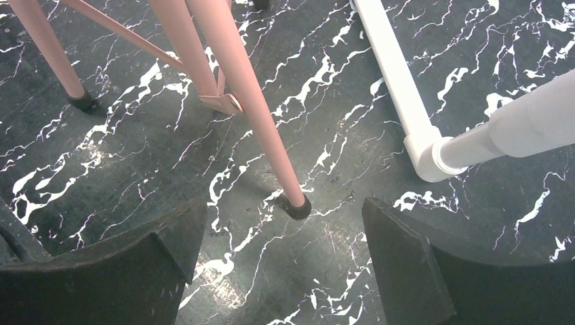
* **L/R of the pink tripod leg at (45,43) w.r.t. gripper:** left
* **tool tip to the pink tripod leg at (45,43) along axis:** 11.6 cm
